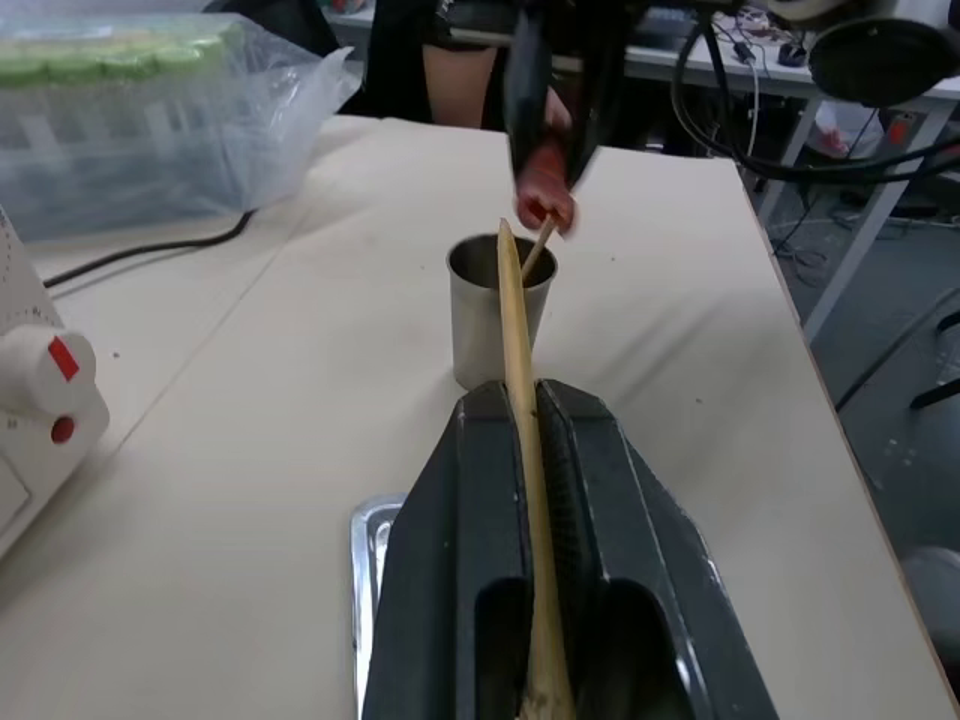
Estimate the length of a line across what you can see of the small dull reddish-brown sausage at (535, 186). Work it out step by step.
Physical size ≈ 1.6 cm
Opposite edges: (516, 186), (566, 186)
Size in the image = 566 − 516 = 50 px
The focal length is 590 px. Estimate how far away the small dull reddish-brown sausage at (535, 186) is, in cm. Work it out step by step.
Distance from the camera = focal length × physical size / size in the image = 590 × 1.6 / 50 = 18.9 cm
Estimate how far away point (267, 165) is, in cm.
50.7
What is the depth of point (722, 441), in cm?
33.9
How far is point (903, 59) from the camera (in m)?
0.291
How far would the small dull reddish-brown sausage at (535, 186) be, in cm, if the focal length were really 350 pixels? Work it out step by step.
Distance from the camera = focal length × physical size / size in the image = 350 × 1.6 / 50 = 11.2 cm
